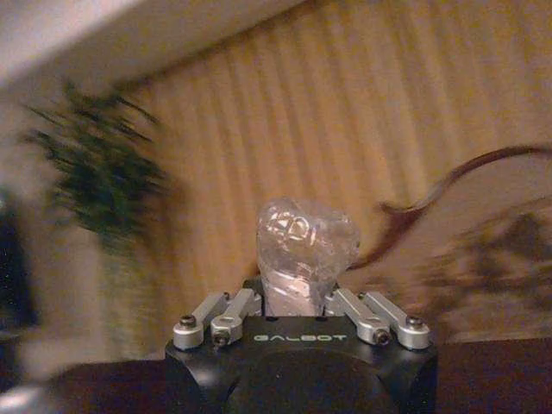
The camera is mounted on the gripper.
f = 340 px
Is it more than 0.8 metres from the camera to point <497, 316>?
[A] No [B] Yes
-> [B]
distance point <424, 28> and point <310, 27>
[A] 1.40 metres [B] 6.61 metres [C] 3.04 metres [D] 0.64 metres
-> [D]
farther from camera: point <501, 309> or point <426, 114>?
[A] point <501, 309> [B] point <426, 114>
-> [B]
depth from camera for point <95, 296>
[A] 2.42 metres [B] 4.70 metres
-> [A]
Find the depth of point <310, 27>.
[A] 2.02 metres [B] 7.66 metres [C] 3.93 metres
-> [A]
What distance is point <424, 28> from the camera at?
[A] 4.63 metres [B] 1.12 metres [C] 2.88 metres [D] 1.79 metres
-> [D]
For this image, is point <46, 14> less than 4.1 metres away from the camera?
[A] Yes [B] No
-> [A]
